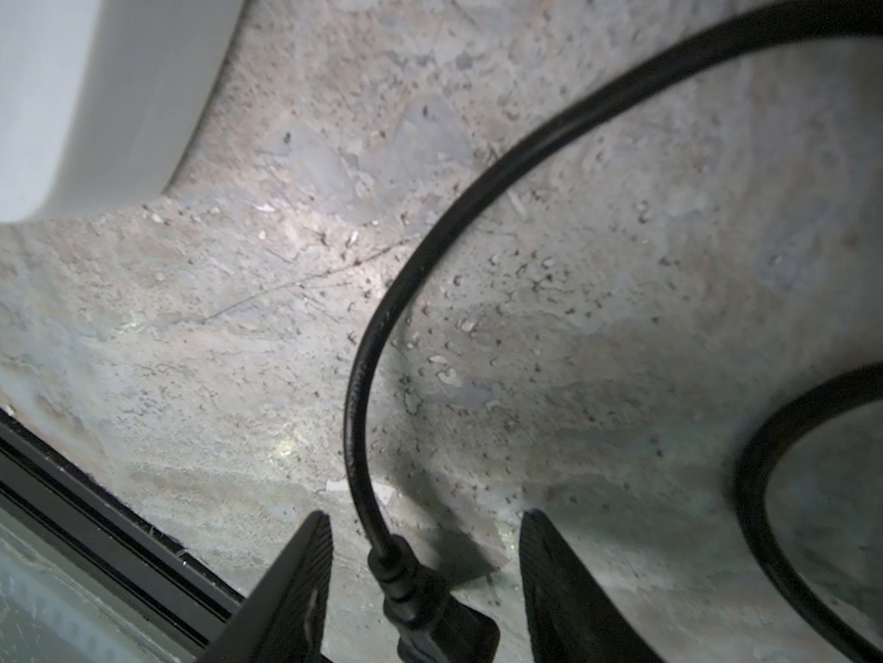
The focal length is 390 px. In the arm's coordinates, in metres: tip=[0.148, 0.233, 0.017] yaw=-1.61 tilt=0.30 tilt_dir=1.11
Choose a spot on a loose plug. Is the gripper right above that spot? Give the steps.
Loose plug: at (430, 607)
Where the gripper would land: (433, 494)
Offset right in the picture ≈ 0.005 m
Offset up in the picture ≈ -0.015 m
Picture right, in the arm's axes = (cos(yaw), sin(yaw)) = (cos(-1.61), sin(-1.61)) = (-0.039, -0.999)
Picture up, in the arm's axes = (-sin(yaw), cos(yaw)) = (0.999, -0.039)
Move = offset right * picture right + offset up * picture up = 0.005 * (-0.039, -0.999) + (-0.015) * (0.999, -0.039) = (-0.015, -0.004) m
New position = tip + move = (0.148, 0.233) + (-0.015, -0.004) = (0.133, 0.229) m
Distance to move = sqrt((-0.015)^2 + (-0.004)^2) = 0.016 m
Lined up (within 0.02 m)? 0.016 < 0.02, so yes
